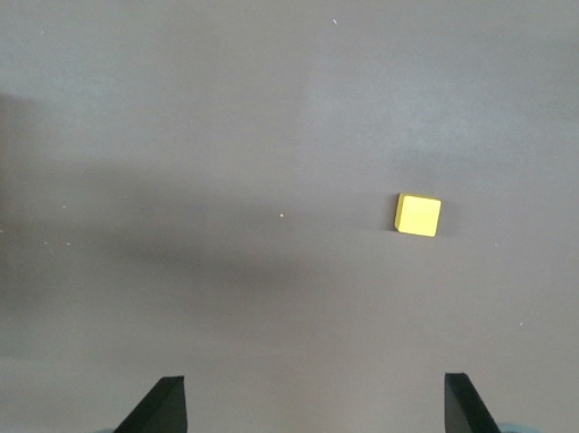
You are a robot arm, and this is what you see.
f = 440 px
Query: Along the line the hand is pointing, how far ahead of the fingertips does the block lie? Report lengths in inches.
Result: 16.7
Query: How far left/right must the TCP travel to sit in line with the block? Report lengths in inches. Use signs: + is right.
Result: 4.4
